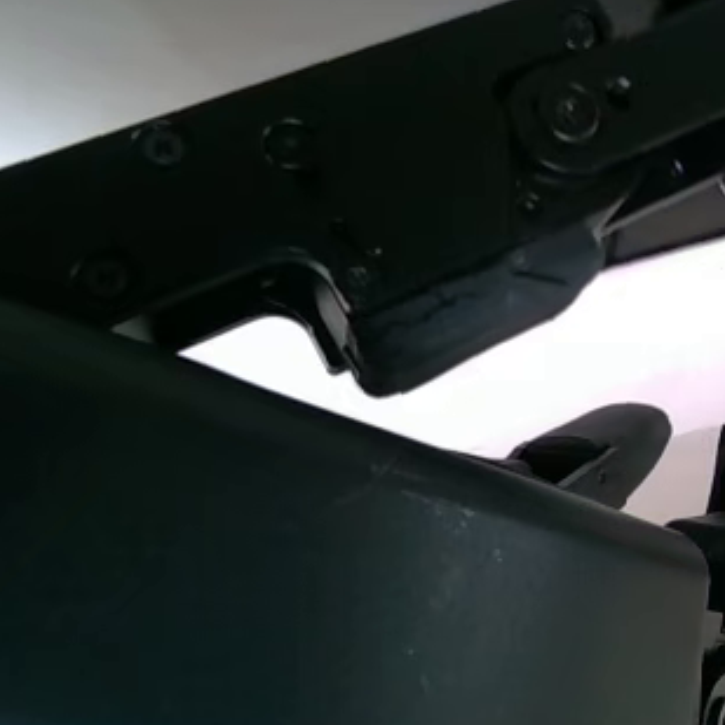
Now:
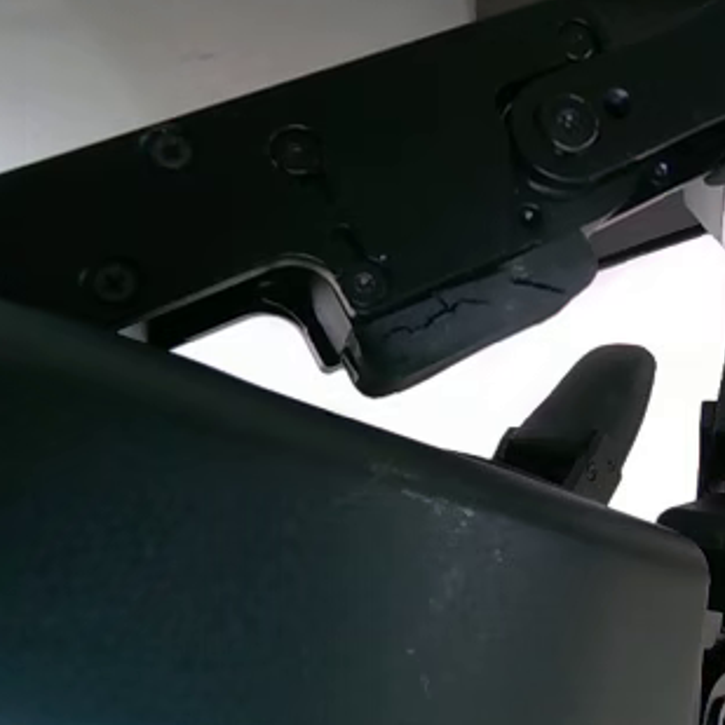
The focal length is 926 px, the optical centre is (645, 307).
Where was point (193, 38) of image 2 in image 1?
[275, 21]
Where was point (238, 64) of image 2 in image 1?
[314, 43]
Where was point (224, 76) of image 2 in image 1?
[299, 52]
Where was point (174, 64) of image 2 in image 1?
[254, 42]
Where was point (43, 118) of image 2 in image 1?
[125, 84]
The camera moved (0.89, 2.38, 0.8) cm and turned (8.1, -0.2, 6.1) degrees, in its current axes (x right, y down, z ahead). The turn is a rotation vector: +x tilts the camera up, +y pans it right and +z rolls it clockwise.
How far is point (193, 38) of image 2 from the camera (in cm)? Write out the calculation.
Same point in image 1: (275, 21)
Lens distortion: small
With the camera's turn undone = (275, 21) rotated by (-8.1, 0.2, -6.1) degrees = (269, 198)
Disparity in y = 198 - 38 = 160 px
Pixels from centre = 198 - 307 = -109 px
Depth = (focal length * move down - pixels from centre * move ahead) / disparity = (926 * 2.38 - (-109) * 0.8) / 160 = (2203.88 - (-87.2)) / 160 = 2291.08 / 160 = 14.3 cm
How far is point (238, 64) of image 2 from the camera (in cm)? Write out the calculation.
Same point in image 1: (314, 43)
Lens distortion: small
With the camera's turn undone = (314, 43) rotated by (-8.1, 0.2, -6.1) degrees = (308, 215)
Disparity in y = 215 - 64 = 151 px
Pixels from centre = 215 - 307 = -92 px
Depth = (focal length * move down - pixels from centre * move ahead) / disparity = (926 * 2.38 - (-92) * 0.8) / 151 = (2203.88 - (-73.6)) / 151 = 2277.48 / 151 = 15.1 cm
